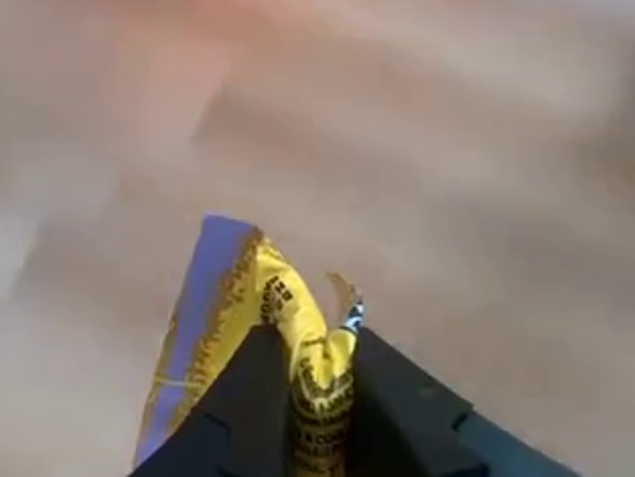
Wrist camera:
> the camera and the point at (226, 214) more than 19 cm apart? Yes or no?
yes
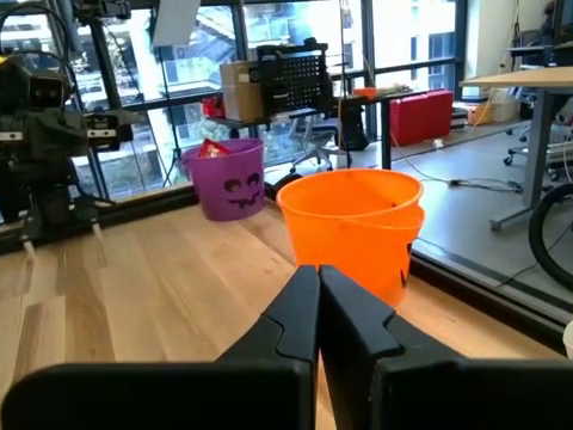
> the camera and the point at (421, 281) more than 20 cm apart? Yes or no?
yes
